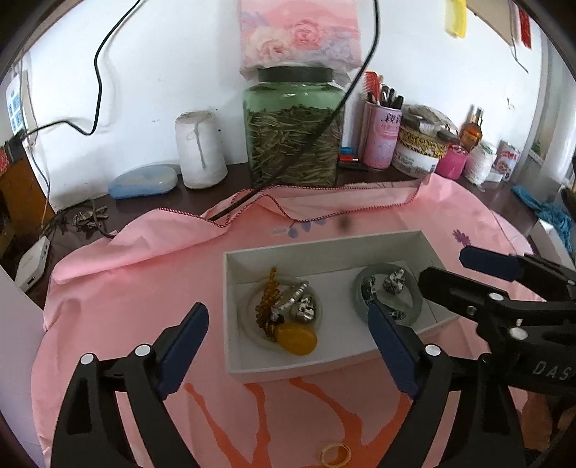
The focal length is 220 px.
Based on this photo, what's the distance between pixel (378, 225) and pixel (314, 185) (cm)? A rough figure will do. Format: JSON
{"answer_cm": 9}
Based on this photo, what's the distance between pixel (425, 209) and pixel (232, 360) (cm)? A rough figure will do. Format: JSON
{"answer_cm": 31}
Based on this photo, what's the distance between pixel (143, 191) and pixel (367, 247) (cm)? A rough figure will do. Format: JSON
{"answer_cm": 35}
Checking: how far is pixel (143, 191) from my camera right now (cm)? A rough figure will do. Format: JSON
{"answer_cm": 31}
